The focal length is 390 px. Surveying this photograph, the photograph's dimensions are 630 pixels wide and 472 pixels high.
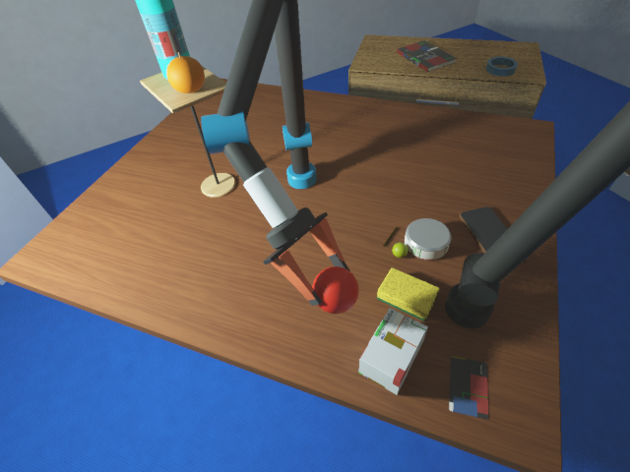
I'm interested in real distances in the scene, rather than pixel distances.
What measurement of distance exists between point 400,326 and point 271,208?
269 mm

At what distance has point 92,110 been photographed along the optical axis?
2375 millimetres

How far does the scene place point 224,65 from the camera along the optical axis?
259.4 cm

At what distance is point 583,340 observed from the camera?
1467 millimetres

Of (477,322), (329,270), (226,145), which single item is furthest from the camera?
(477,322)

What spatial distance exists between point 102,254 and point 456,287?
702mm

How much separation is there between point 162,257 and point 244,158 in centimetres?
37.5

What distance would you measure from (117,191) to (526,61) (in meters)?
1.420

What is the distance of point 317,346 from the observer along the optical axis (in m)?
0.640

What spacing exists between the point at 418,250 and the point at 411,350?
21.7 centimetres

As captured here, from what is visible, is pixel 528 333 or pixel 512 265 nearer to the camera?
pixel 512 265

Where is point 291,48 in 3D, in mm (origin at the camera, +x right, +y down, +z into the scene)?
(-37, -299, 615)

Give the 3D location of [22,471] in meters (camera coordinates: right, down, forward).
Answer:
(-0.986, 0.794, 1.300)

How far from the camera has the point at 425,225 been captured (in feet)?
2.470

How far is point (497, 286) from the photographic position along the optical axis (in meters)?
0.568

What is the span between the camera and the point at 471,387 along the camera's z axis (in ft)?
1.902

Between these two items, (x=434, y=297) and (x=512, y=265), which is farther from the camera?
(x=434, y=297)

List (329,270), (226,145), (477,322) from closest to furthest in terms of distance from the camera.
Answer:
(226,145)
(329,270)
(477,322)

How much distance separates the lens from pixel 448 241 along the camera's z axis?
72.4 centimetres

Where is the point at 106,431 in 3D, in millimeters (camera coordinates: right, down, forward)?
(-737, 692, 1367)

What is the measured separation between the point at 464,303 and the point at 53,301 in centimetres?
182.7

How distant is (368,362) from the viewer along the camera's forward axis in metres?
0.562

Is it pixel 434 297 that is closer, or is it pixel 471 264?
pixel 471 264
